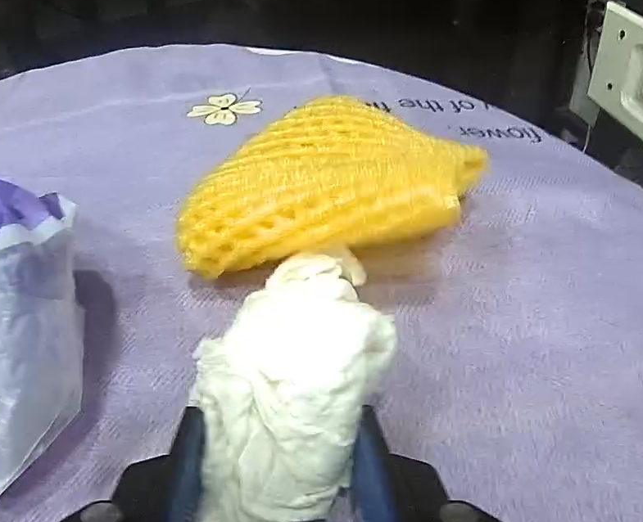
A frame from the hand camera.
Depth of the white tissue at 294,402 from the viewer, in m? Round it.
about 0.11 m
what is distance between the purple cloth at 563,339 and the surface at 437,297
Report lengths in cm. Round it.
about 4 cm
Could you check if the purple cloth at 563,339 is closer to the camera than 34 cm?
yep
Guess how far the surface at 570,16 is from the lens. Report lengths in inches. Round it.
about 37 in
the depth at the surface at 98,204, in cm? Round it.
about 20 cm
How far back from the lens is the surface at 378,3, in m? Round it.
about 1.24 m
